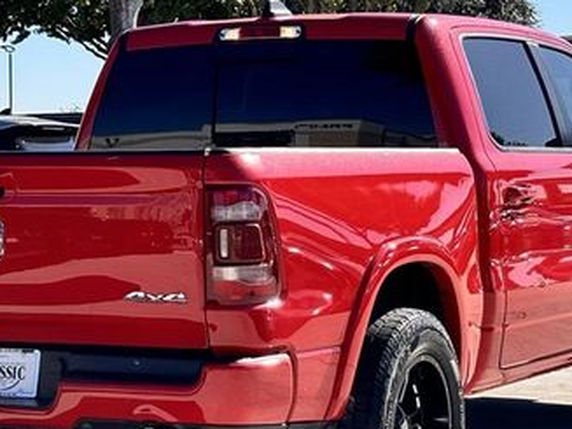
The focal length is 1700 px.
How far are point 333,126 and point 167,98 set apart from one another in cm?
87

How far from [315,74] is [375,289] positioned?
164 centimetres

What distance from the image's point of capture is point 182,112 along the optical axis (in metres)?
7.66

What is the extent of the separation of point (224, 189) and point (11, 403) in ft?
3.61

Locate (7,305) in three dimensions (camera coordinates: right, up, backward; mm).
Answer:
(-953, -311, -5770)

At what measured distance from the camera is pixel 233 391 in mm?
5404

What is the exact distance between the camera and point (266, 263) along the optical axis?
5.45 meters

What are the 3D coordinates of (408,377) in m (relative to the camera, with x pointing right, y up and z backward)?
(0.45, -0.60, -6.26)

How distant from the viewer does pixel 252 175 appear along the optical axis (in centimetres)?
542

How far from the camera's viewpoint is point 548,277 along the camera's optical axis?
24.4 ft

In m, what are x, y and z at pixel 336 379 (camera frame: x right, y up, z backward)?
(0.17, -0.56, -5.80)

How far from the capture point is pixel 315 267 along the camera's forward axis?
5.67 metres

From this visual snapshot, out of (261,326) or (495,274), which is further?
(495,274)

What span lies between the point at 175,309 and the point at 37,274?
549 millimetres

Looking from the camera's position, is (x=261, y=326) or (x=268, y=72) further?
(x=268, y=72)

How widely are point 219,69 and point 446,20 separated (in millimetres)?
1036

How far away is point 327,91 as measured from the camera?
733cm

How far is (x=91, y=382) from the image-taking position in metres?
5.57

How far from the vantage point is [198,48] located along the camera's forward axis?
25.1 feet

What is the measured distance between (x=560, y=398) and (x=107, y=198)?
531 cm
